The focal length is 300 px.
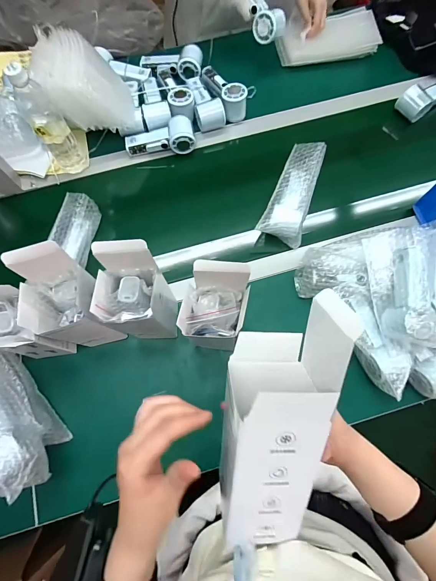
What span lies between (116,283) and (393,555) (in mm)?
499

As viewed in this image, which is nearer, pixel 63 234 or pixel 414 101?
pixel 63 234

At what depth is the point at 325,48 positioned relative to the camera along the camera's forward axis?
0.733 meters

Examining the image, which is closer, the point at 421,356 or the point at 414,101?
the point at 421,356

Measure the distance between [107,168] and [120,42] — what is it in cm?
88.5

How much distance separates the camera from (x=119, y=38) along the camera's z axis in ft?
3.988

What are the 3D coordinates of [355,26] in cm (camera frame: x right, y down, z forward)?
(33.0, -63.6, 73.1)

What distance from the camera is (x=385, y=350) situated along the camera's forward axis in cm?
50.7

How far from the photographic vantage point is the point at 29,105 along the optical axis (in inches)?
22.15

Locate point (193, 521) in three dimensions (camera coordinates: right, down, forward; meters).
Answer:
(-0.033, 0.311, 0.409)

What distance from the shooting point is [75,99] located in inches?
22.06

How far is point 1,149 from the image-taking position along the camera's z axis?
63.9cm

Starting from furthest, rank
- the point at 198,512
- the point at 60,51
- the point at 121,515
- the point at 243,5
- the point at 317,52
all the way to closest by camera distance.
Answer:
1. the point at 317,52
2. the point at 243,5
3. the point at 60,51
4. the point at 198,512
5. the point at 121,515

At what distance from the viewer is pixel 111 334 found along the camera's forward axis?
0.548m

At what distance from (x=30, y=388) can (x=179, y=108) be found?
0.631 metres

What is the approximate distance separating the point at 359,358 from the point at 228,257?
1.052 feet

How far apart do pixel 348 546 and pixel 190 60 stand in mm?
935

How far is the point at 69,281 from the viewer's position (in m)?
0.404

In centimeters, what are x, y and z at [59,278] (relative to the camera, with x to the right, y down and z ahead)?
(-21.2, -1.6, 40.7)

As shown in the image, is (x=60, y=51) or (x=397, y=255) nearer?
(x=397, y=255)

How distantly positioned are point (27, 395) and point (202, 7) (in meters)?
0.919

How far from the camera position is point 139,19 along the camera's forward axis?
3.813 ft

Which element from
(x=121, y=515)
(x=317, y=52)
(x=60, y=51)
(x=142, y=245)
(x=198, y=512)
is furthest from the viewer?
(x=317, y=52)
